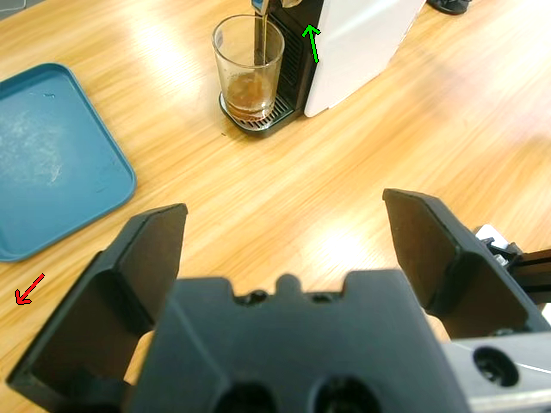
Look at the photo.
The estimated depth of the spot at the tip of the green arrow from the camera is 24.0 cm.
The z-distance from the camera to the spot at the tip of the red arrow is 25.8 cm.
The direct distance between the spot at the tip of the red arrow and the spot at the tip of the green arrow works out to 40.3 cm.
